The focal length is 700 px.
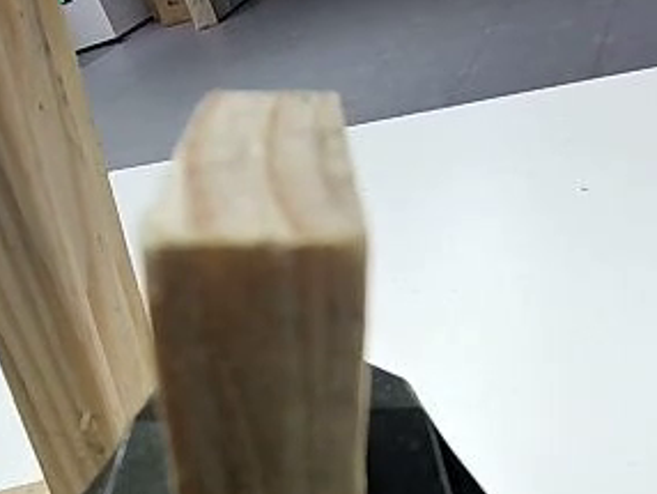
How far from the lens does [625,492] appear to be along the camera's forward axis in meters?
0.180

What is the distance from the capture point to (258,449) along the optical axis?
0.054 meters

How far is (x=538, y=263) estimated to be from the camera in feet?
0.905

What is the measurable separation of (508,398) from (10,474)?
0.197 meters

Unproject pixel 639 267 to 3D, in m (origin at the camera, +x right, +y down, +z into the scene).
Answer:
(0.107, 0.008, 0.255)

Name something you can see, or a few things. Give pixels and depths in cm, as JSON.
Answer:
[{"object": "short wooden crossbar", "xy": [267, 400], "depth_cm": 5.3}]

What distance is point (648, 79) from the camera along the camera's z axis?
36.9 cm

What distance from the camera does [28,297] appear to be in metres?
0.118

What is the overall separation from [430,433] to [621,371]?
6.41 inches

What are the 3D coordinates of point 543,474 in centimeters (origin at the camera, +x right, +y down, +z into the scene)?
(5.9, 6.3, 19.2)

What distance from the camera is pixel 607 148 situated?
0.330m

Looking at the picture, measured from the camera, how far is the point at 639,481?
0.182 meters

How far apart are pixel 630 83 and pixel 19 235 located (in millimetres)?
335

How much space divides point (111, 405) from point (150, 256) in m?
0.088

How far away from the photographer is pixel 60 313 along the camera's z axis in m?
0.120
